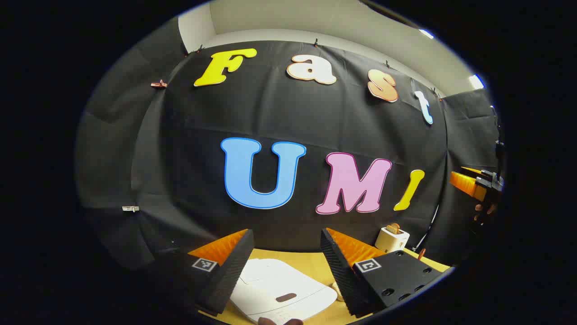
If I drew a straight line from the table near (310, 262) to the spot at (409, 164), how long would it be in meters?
0.763m
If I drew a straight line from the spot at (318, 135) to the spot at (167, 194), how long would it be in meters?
0.790m
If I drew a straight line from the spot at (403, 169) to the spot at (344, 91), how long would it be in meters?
0.526m
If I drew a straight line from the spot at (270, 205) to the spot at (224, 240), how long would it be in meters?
0.480m
